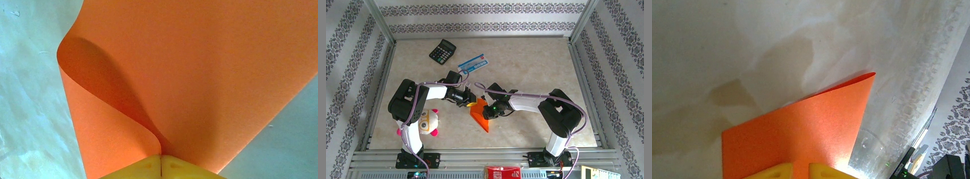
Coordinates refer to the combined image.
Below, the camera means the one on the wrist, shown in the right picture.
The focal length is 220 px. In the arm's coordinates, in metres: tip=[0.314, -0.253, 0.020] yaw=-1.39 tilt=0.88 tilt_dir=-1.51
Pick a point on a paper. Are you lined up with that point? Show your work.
Paper: pixel (802, 124)
Going straight down, the gripper lands at: (789, 165)
Error right in the image ≈ 0.009 m
Error up in the image ≈ 0.019 m
Image right, in the arm's axes = (cos(yaw), sin(yaw)) = (cos(-1.39), sin(-1.39)) = (0.180, -0.984)
Image up, in the arm's axes = (-sin(yaw), cos(yaw)) = (0.984, 0.180)
Move = error right × image right + error up × image up = 0.009 × (0.180, -0.984) + 0.019 × (0.984, 0.180) = (0.020, -0.005) m
New position = tip + move = (0.314, -0.253) + (0.020, -0.005) = (0.334, -0.258) m
Distance to move = √(0.020² + (-0.005)²) = 0.021 m
Lined up (within 0.02 m)? 0.021 ≥ 0.02, so no
